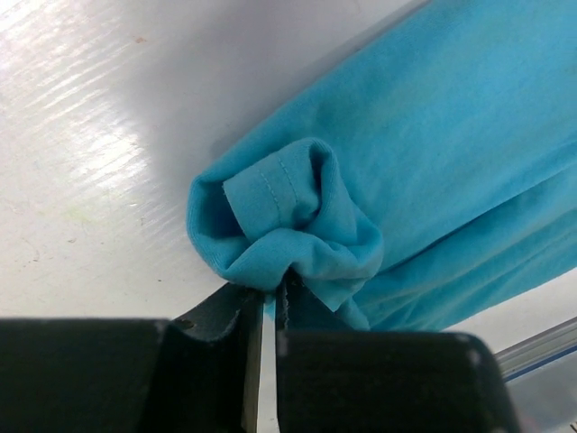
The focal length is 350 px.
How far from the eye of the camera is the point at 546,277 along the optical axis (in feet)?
0.734

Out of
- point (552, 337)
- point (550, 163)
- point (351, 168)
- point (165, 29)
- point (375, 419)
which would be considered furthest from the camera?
point (552, 337)

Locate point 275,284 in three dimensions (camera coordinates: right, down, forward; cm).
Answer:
(-0.4, 2.0, 10.8)

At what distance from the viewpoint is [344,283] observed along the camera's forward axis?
0.151 meters

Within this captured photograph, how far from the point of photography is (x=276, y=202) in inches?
4.58

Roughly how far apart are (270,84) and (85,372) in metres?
0.096

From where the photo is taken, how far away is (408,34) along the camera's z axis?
4.24 inches

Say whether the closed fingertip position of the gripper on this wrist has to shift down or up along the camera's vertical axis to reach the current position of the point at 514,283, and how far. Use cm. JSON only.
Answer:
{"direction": "down", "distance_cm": 2.3}

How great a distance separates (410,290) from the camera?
18.6 cm

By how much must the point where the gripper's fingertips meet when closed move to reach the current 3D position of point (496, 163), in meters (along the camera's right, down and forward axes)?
(0.097, -0.042, 0.004)

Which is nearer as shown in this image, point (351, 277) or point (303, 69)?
point (303, 69)

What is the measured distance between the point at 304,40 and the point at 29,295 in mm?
142

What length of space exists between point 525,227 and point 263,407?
0.169 meters

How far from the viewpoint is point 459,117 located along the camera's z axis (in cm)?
13.3

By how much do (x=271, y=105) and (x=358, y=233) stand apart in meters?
0.061

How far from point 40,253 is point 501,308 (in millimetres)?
288

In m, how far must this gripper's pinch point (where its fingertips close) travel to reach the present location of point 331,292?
0.029

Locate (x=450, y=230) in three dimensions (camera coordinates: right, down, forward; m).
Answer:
(0.081, 0.006, 0.175)

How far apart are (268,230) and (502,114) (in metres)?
0.103

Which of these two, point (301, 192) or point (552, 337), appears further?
point (552, 337)

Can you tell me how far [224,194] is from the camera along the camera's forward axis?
0.123 metres

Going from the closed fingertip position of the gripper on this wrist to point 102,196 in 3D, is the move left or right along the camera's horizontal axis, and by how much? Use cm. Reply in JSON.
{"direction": "left", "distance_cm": 5.7}

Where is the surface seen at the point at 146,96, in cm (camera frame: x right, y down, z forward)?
(-4.1, -3.6, 10.2)

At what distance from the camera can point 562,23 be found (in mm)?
118

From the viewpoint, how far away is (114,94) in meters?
0.099

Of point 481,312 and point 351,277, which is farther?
point 481,312

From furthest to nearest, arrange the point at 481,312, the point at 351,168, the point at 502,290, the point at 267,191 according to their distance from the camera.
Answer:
the point at 481,312, the point at 502,290, the point at 351,168, the point at 267,191
